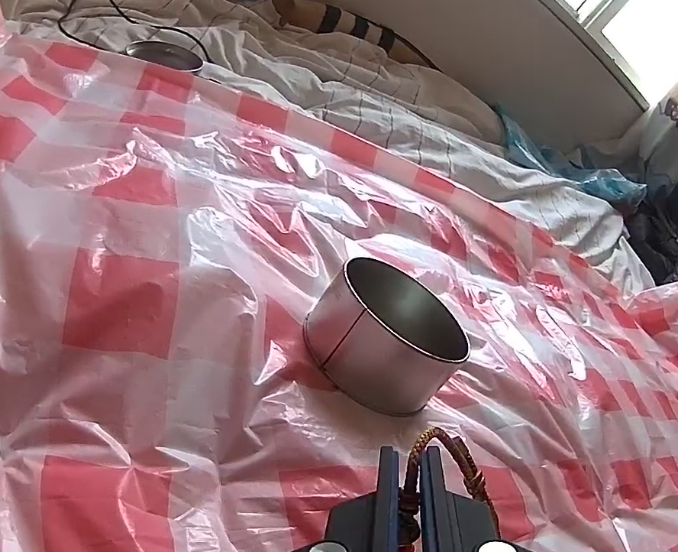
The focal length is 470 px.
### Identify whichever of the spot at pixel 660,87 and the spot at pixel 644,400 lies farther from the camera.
spot at pixel 660,87

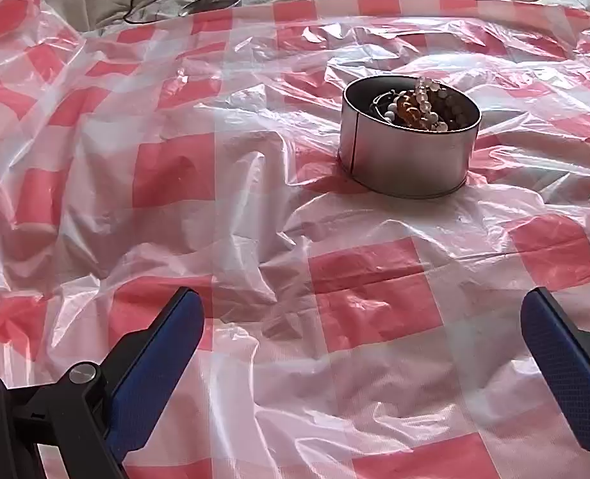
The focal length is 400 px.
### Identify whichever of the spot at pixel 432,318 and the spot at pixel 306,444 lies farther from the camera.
spot at pixel 432,318

